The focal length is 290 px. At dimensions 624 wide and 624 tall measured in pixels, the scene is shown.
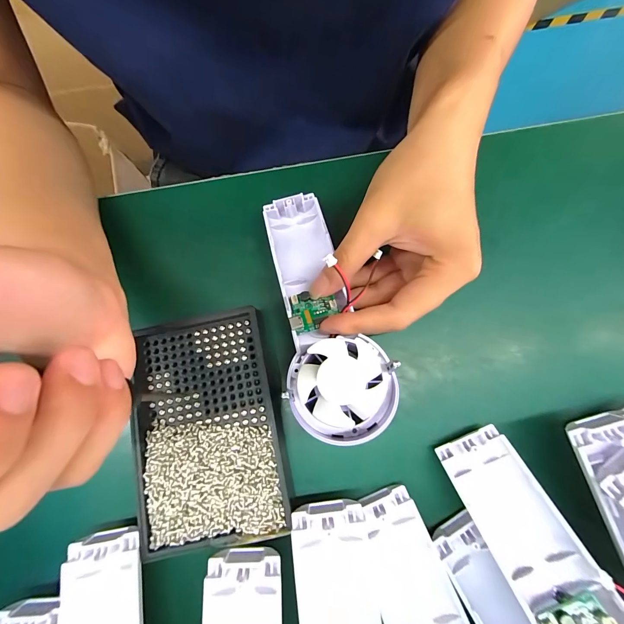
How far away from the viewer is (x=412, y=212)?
157mm

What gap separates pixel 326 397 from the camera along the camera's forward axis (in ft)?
0.516

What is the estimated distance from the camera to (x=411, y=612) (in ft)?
0.565

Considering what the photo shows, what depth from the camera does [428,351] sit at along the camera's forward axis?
8.28 inches

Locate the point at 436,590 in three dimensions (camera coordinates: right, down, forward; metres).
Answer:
(0.071, 0.160, 0.167)

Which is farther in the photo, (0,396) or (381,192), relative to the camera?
(381,192)

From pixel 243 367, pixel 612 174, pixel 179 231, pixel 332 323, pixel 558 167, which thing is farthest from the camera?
pixel 558 167

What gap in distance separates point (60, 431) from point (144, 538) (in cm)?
12.6

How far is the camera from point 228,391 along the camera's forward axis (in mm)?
196

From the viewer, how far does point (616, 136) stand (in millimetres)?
661

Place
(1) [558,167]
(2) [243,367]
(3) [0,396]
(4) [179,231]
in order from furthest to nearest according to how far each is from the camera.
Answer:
(1) [558,167] → (4) [179,231] → (2) [243,367] → (3) [0,396]

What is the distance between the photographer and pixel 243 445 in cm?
18.5

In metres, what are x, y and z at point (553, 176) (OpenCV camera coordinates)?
(0.622, -0.349, 0.749)

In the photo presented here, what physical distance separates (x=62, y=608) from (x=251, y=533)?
0.105 m

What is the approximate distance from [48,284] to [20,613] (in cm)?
19.9

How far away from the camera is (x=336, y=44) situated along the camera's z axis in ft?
0.722

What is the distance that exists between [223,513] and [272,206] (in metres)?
0.210

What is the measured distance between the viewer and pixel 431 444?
19.3cm

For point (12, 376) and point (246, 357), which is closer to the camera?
point (12, 376)

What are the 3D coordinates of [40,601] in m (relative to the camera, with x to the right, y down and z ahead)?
(-0.157, 0.168, 0.169)

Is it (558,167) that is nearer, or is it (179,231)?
(179,231)

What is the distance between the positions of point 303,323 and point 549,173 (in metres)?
0.929

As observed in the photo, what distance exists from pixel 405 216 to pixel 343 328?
72 millimetres
